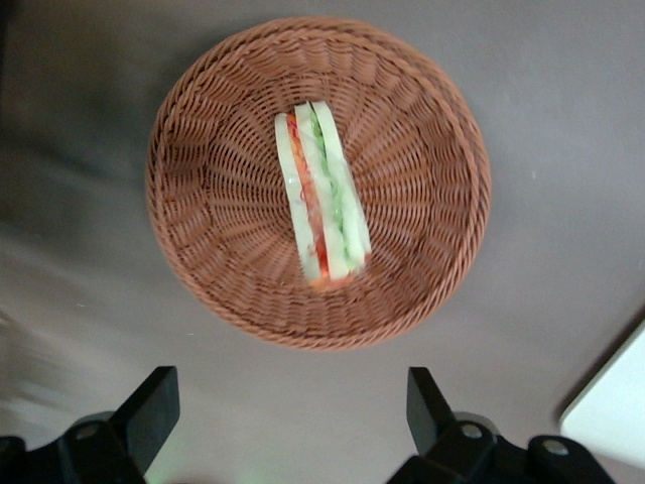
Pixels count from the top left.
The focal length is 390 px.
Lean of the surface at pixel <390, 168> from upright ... 81°
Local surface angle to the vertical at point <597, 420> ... 87°
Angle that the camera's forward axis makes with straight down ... 25°
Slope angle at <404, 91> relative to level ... 60°
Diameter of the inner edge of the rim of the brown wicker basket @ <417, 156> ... 0.273 m
